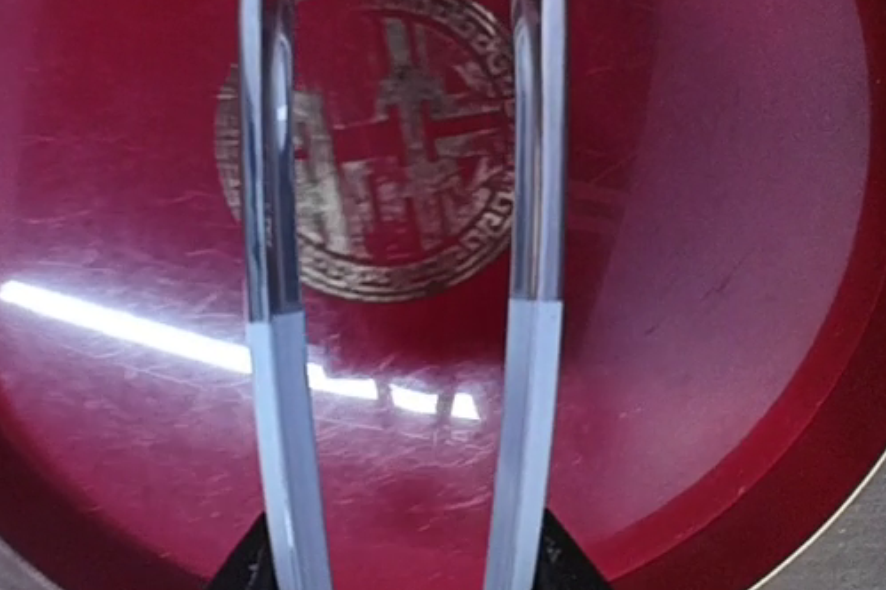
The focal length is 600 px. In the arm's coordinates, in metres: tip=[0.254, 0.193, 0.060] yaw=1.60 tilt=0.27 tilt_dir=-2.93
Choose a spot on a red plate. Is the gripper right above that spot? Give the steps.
Red plate: at (725, 148)
Spot straight below the gripper: (414, 416)
Gap right in the image: about 0.073 m
Gap up in the image: about 0.063 m
Image right, in the arm's axes = (cos(yaw), sin(yaw)) = (cos(1.60), sin(1.60)) = (-0.029, 1.000)
Image up, in the arm's axes = (-sin(yaw), cos(yaw)) = (-1.000, -0.029)
Move = gap right * image right + gap up * image up = 0.073 * (-0.029, 1.000) + 0.063 * (-1.000, -0.029) = (-0.065, 0.071) m
New position = tip + move = (0.254, 0.193) + (-0.065, 0.071) = (0.189, 0.264) m
Length of the move = sqrt((-0.065)^2 + 0.071^2) = 0.096 m
Lined up (within 0.02 m)? 0.096 >= 0.02, so no
